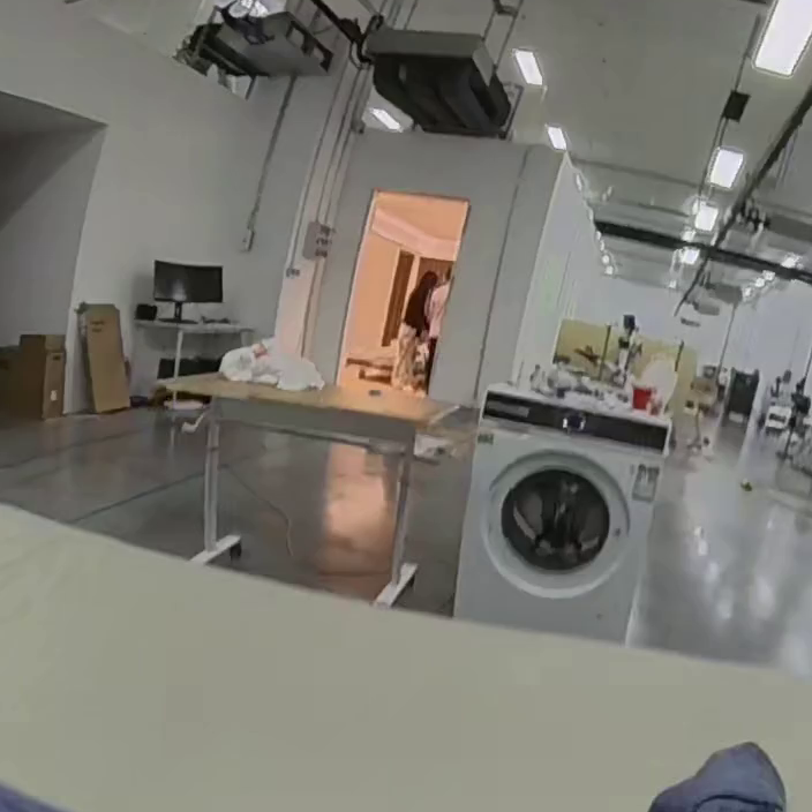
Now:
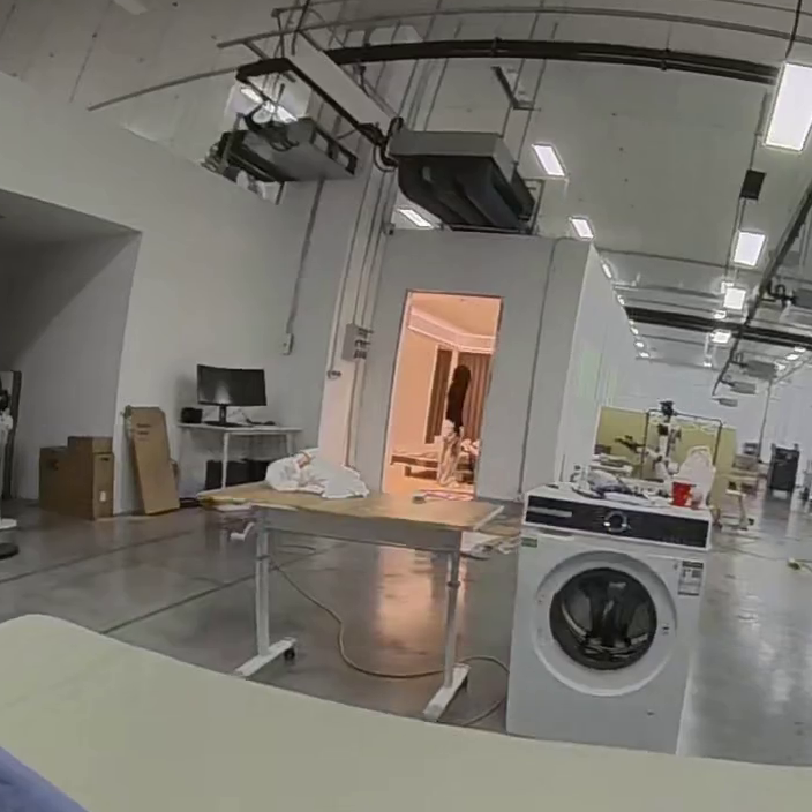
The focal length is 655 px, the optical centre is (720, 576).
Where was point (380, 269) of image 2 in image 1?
[347, 167]
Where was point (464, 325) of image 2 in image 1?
[428, 230]
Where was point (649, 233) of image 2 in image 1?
[625, 147]
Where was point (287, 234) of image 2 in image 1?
[255, 130]
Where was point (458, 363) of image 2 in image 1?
[420, 269]
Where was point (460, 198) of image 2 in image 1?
[435, 99]
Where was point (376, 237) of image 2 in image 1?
[345, 135]
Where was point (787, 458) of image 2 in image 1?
[746, 382]
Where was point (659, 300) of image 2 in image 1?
[629, 215]
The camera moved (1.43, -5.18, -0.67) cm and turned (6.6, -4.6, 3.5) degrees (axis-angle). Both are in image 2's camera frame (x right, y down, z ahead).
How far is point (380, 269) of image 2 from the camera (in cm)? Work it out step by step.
Same point in image 1: (347, 167)
Lens distortion: too large to triangulate
Depth ≈ 607.0 cm
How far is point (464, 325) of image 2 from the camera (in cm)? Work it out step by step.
Same point in image 1: (428, 230)
Lens distortion: too large to triangulate
Depth ≈ 665.9 cm
